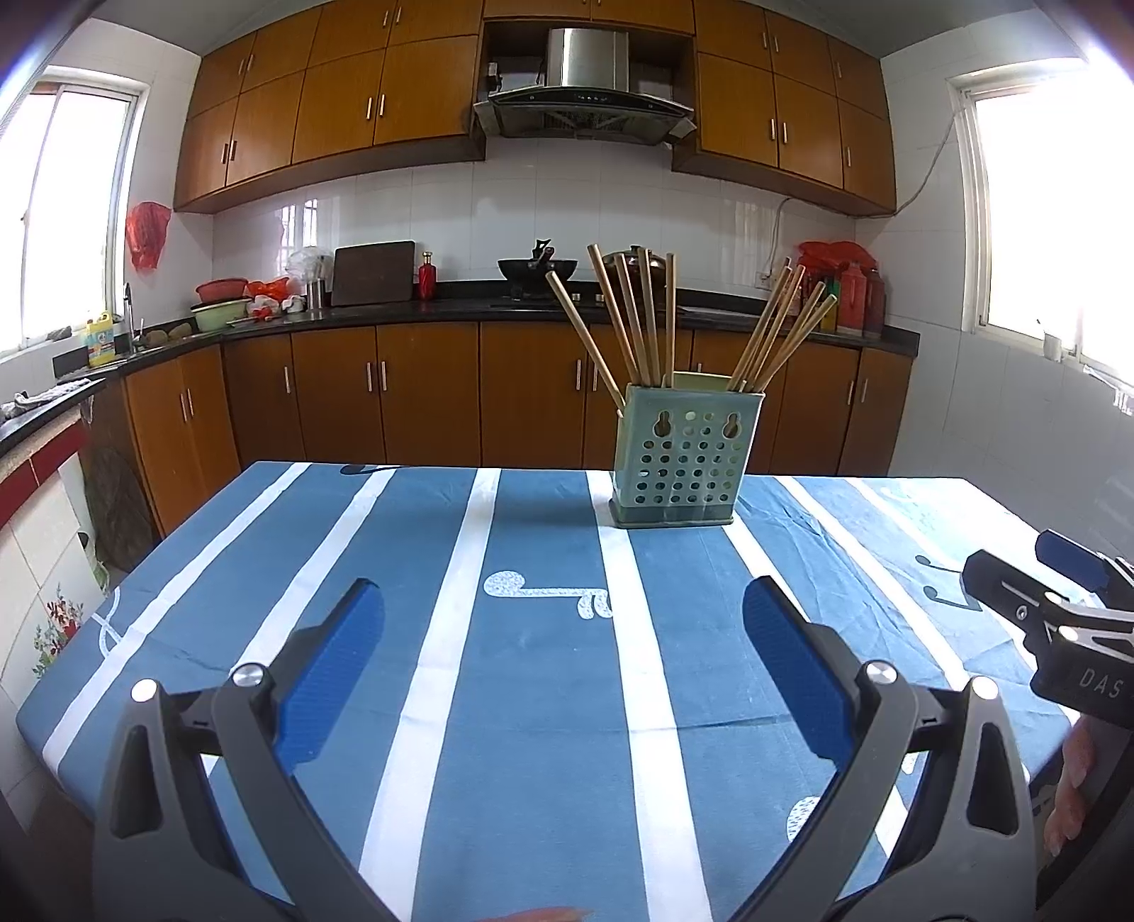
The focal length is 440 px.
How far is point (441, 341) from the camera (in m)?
1.417
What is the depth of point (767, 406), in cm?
157.5
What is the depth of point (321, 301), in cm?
176.1
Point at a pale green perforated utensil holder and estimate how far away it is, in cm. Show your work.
Pixel: (679, 471)
Edges: (680, 525), (694, 373)
Span in the image = sqrt((694 - 680)^2 + (525 - 373)^2) = 153 px
True span: about 15.3 cm
Depth = focal length * true span / span in the image = 440 * 15.3 / 153 = 44.0 cm
